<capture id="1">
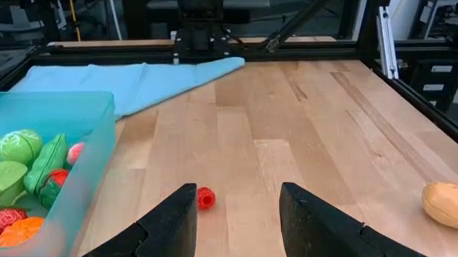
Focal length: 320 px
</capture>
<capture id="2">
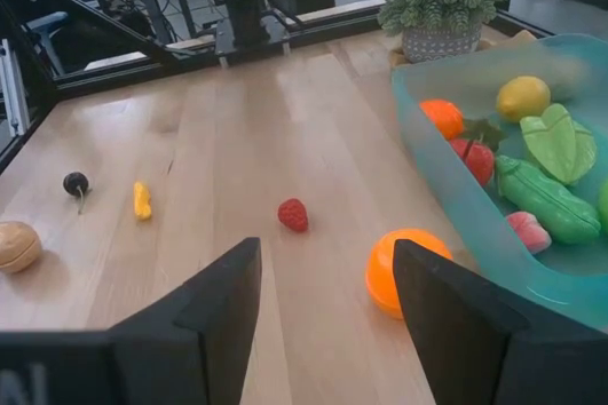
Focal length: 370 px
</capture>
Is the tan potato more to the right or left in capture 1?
right

